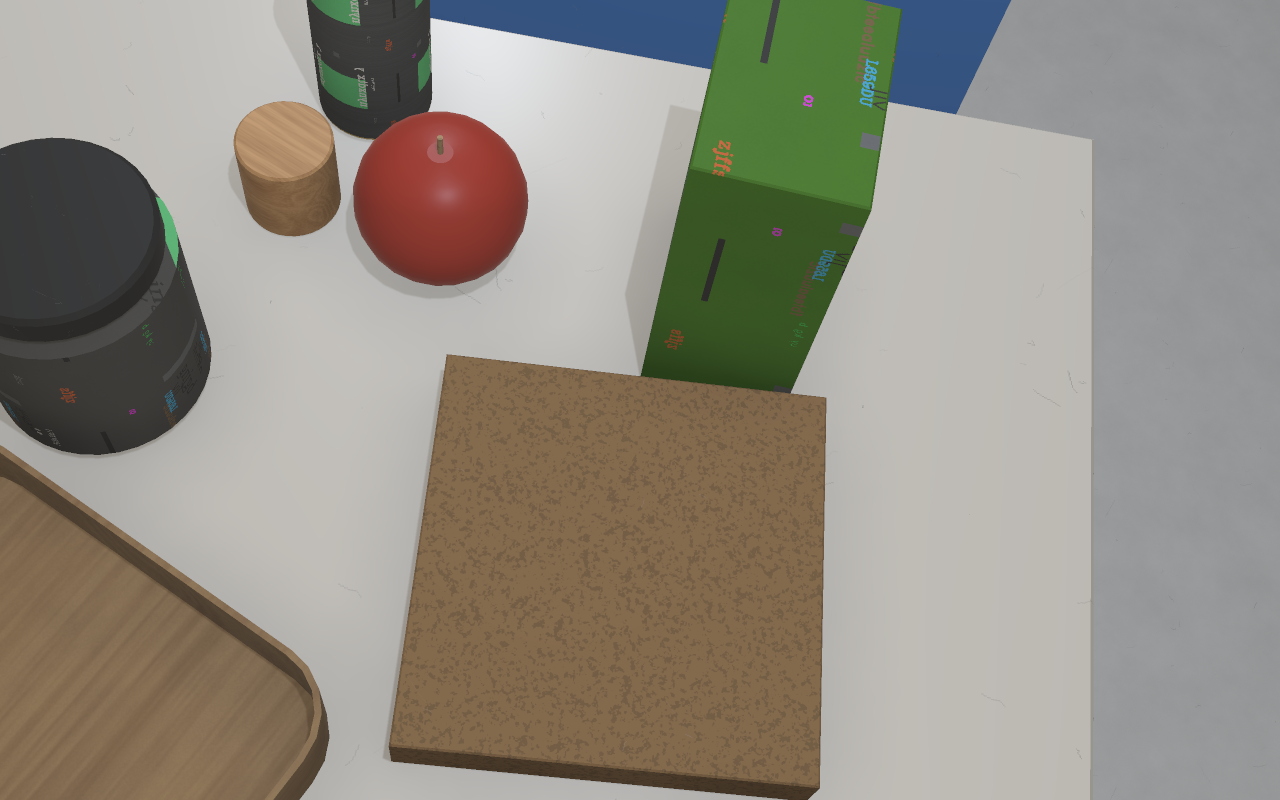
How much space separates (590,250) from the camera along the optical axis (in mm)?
691

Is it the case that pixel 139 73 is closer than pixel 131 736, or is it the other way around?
pixel 131 736

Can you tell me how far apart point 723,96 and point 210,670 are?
0.970ft

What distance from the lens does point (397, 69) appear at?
660mm

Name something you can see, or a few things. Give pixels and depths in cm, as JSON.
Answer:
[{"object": "box", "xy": [618, 583], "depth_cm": 59.2}]

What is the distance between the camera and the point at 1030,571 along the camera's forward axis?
2.109 ft

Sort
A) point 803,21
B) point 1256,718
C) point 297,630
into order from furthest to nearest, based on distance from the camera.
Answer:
point 1256,718 → point 297,630 → point 803,21

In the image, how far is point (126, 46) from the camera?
713mm

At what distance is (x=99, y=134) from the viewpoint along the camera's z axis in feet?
2.264

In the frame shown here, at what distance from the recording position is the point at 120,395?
57.7 centimetres

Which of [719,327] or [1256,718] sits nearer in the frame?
[719,327]

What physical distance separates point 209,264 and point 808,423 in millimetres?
275

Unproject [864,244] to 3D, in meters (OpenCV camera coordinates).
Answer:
(0.107, -0.074, 0.709)

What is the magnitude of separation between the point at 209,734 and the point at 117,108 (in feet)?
0.995

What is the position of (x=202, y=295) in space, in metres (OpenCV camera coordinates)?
(-0.193, -0.046, 0.659)

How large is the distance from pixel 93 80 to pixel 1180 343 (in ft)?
4.136

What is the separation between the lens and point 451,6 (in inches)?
43.94

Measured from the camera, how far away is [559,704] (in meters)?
0.568
